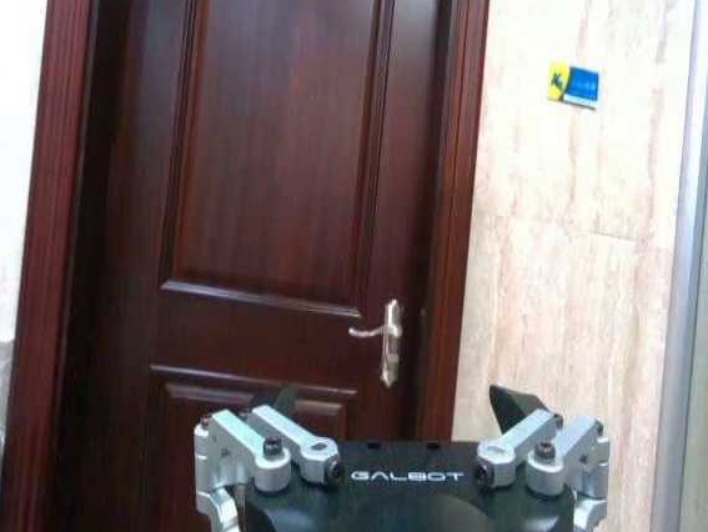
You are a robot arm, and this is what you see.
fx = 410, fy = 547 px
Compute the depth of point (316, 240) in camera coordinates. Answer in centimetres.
Approximately 92.4 cm.
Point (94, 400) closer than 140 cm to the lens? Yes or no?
Yes.
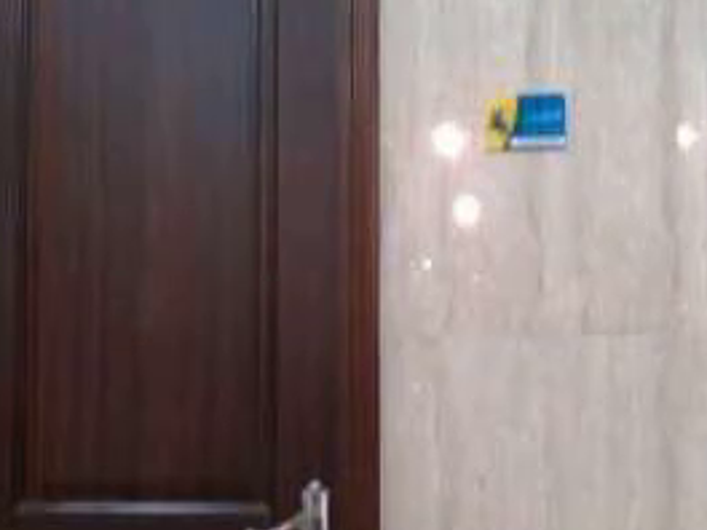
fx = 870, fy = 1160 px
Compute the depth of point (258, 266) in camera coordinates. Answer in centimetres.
Approximately 147.1 cm.
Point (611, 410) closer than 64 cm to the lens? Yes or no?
No.
